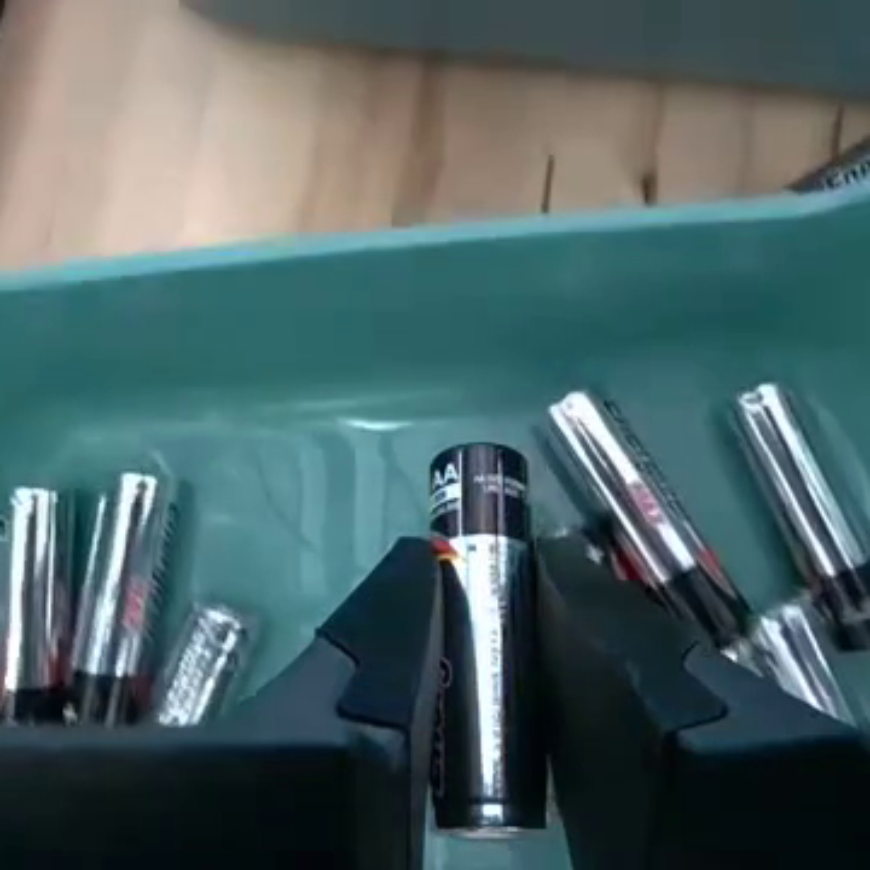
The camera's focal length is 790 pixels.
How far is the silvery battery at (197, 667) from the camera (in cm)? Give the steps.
True span: about 1.1 cm
Opposite edges: (173, 656), (230, 682)
Apparent span = sqrt((230 - 173)^2 + (682 - 656)^2) = 63 px
Depth = focal length * true span / apparent span = 790 * 1.1 / 63 = 13.8 cm
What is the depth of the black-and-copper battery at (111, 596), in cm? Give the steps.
True span: about 1.4 cm
Opposite edges: (81, 591), (160, 604)
Apparent span = sqrt((160 - 81)^2 + (604 - 591)^2) = 80 px
Depth = focal length * true span / apparent span = 790 * 1.4 / 80 = 13.8 cm
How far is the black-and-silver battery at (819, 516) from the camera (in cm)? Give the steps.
True span: about 1.3 cm
Opposite edges: (784, 534), (849, 501)
Apparent span = sqrt((849 - 784)^2 + (534 - 501)^2) = 73 px
Depth = focal length * true span / apparent span = 790 * 1.3 / 73 = 14.1 cm
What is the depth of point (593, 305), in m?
0.13
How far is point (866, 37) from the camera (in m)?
0.14
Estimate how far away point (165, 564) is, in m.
0.15
